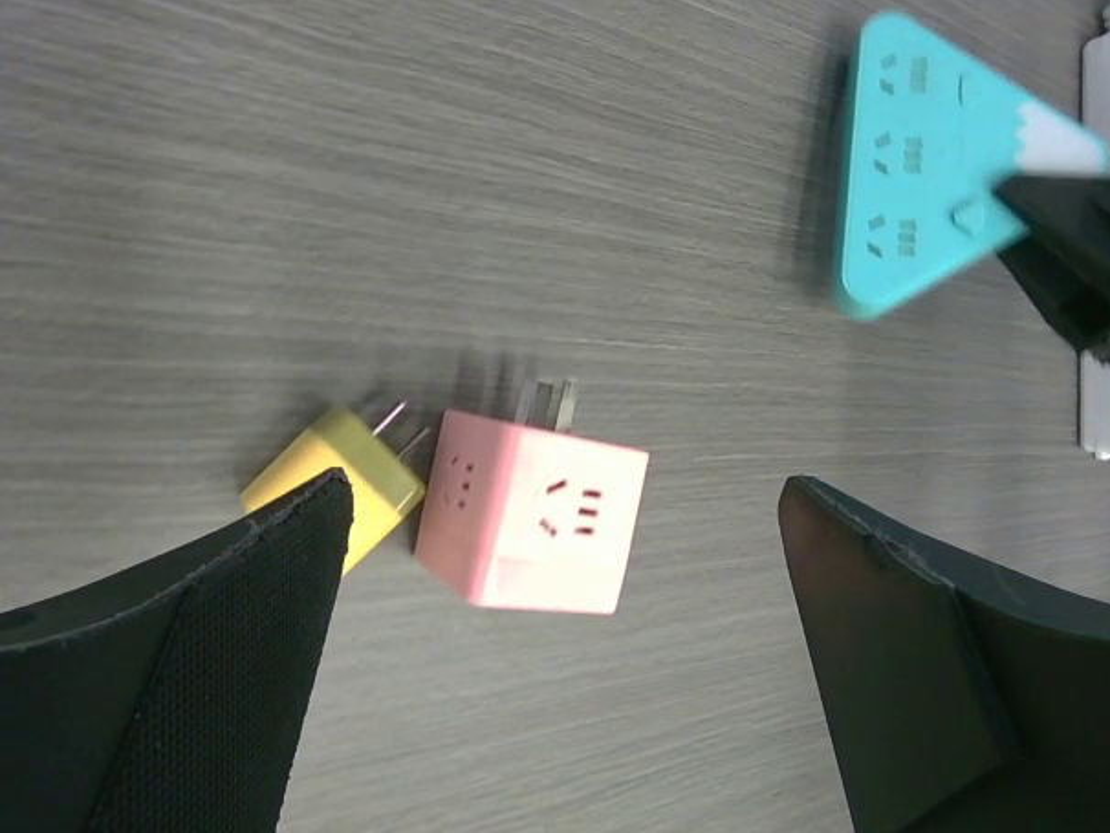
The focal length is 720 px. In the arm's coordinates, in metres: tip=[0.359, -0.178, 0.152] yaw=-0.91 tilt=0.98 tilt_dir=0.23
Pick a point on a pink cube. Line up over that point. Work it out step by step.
Pink cube: pixel (532, 508)
Where the gripper would land: (381, 439)
Error right in the image: about 0.032 m
Error up in the image: about -0.020 m
Image right, in the arm's axes = (cos(yaw), sin(yaw)) = (cos(-0.91), sin(-0.91)) = (0.614, -0.790)
Image up, in the arm's axes = (-sin(yaw), cos(yaw)) = (0.790, 0.614)
Move = error right * image right + error up * image up = 0.032 * (0.614, -0.790) + (-0.020) * (0.790, 0.614) = (0.004, -0.038) m
New position = tip + move = (0.359, -0.178) + (0.004, -0.038) = (0.363, -0.216) m
Length of the move = sqrt(0.004^2 + (-0.038)^2) = 0.038 m
Lined up before the move (within 0.02 m)? 0.038 >= 0.02, so no
